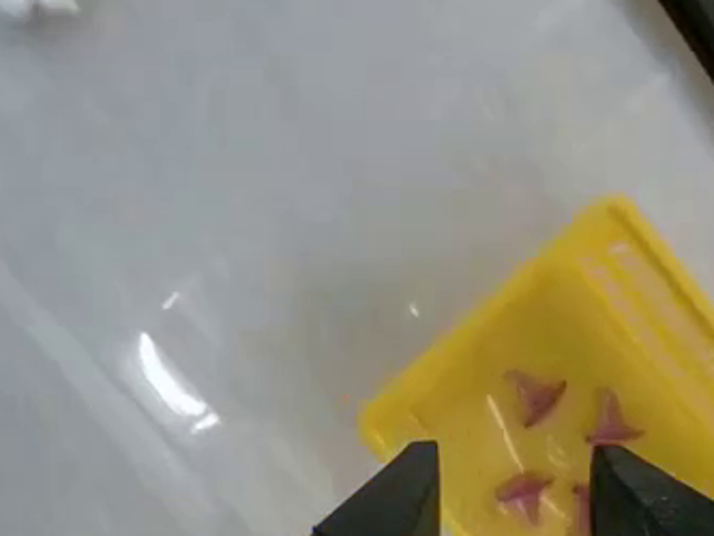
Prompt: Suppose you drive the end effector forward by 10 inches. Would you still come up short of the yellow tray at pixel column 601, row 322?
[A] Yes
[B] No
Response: [B]

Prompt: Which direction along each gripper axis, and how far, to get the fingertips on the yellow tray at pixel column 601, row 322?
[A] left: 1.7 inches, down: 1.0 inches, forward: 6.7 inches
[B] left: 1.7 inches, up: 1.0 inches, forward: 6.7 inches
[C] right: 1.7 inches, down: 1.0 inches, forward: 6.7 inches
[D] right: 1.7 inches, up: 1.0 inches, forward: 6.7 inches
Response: [C]

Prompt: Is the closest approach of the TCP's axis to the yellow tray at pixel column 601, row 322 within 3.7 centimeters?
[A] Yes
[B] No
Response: [B]

